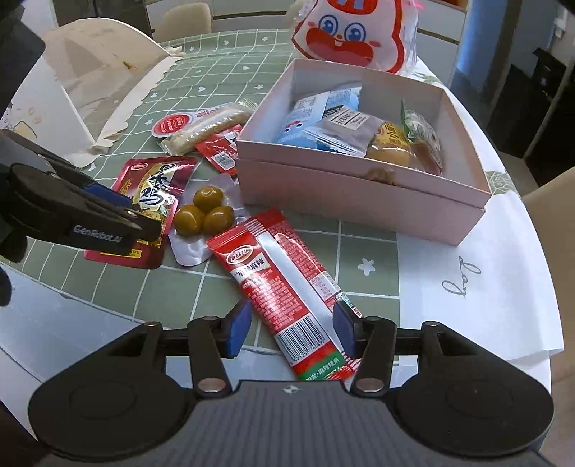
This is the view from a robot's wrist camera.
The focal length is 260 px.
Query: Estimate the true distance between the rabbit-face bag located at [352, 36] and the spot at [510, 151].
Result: 85.3 inches
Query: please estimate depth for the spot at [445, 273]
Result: 7.7 inches
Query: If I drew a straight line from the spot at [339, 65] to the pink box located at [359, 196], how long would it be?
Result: 7.9 inches
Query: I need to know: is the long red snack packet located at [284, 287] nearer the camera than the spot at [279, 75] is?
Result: yes
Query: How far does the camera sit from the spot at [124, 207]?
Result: 8.0 inches
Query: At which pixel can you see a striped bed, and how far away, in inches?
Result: I can't spot any striped bed.
